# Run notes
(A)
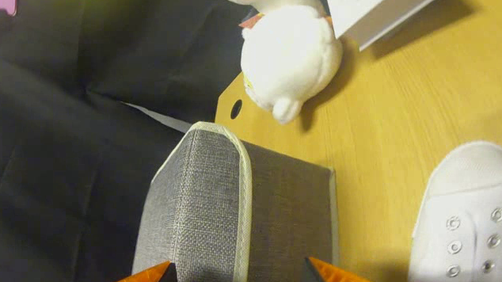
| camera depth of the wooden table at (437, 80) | 0.203 meters. |
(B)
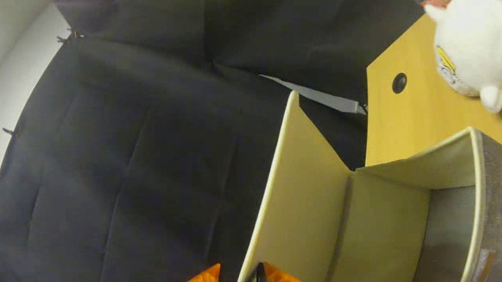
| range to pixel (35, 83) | 1.026 meters. |
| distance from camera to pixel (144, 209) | 0.887 meters. |
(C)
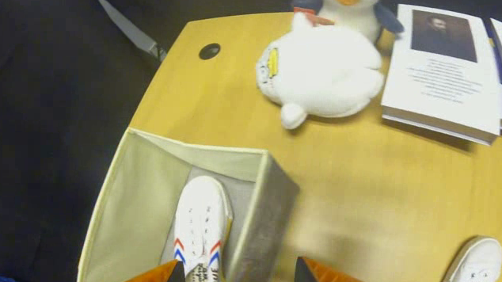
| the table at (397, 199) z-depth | 0.312 meters. |
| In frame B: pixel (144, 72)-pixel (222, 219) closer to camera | Pixel (222, 219). |
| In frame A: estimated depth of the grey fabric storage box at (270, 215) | 0.203 meters. |
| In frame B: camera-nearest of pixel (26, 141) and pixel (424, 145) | Pixel (424, 145). |
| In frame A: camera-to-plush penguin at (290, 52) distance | 0.306 meters. |
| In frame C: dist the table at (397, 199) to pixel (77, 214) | 1.045 meters. |
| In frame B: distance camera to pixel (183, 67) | 1.115 meters. |
